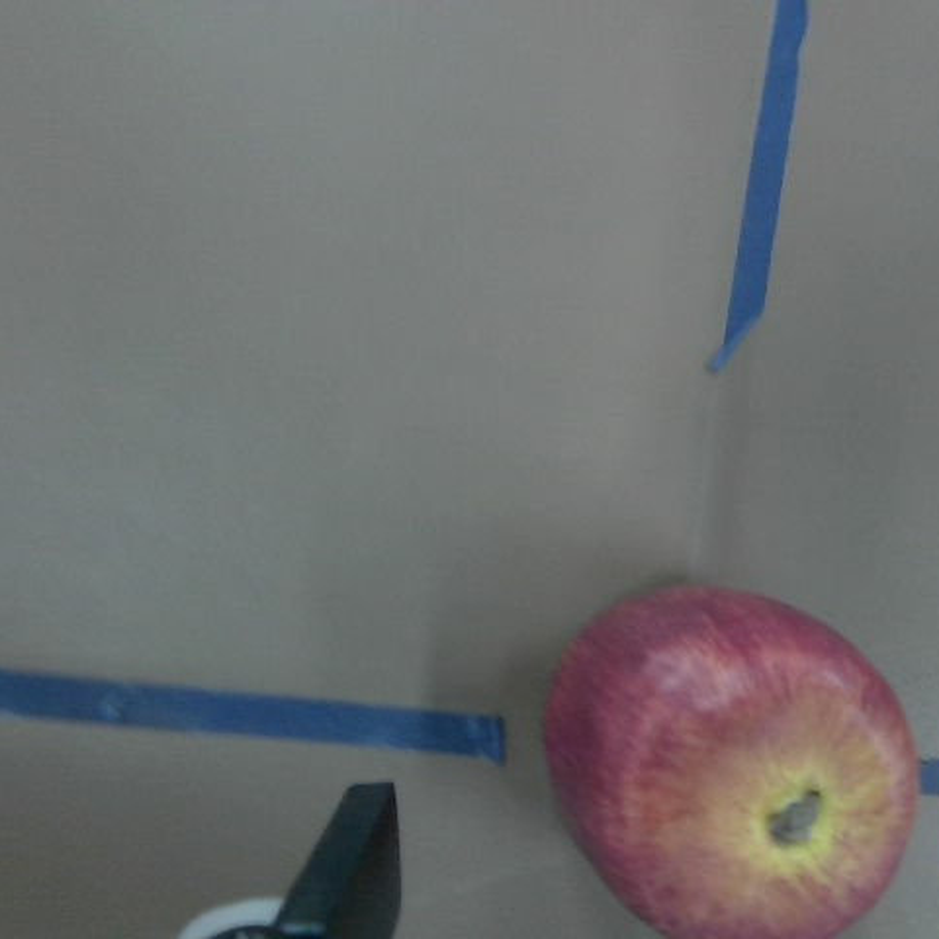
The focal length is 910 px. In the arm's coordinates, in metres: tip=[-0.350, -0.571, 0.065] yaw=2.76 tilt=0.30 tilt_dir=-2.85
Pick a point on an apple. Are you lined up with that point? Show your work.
Apple: at (730, 763)
Going straight down, the gripper lands at: (648, 779)
Offset right in the image ≈ 0.015 m
Offset up in the image ≈ 0.003 m
Image right, in the arm's axes = (cos(yaw), sin(yaw)) = (cos(2.76), sin(2.76)) = (-0.928, 0.372)
Image up, in the arm's axes = (-sin(yaw), cos(yaw)) = (-0.372, -0.928)
Move = offset right * image right + offset up * image up = 0.015 * (-0.928, 0.372) + 0.003 * (-0.372, -0.928) = (-0.015, 0.003) m
New position = tip + move = (-0.350, -0.571) + (-0.015, 0.003) = (-0.365, -0.568) m
Length of the move = sqrt((-0.015)^2 + 0.003^2) = 0.015 m
Lined up (within 0.02 m)? 0.015 < 0.02, so yes
